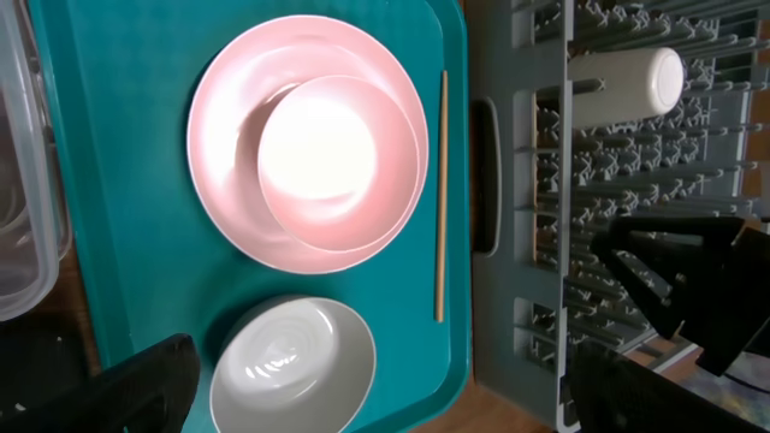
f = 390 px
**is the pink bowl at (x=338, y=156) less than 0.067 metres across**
nope

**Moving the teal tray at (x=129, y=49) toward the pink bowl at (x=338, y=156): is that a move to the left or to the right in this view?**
right

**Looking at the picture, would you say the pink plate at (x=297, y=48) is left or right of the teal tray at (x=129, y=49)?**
right

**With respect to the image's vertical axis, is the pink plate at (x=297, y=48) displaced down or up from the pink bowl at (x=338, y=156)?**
up

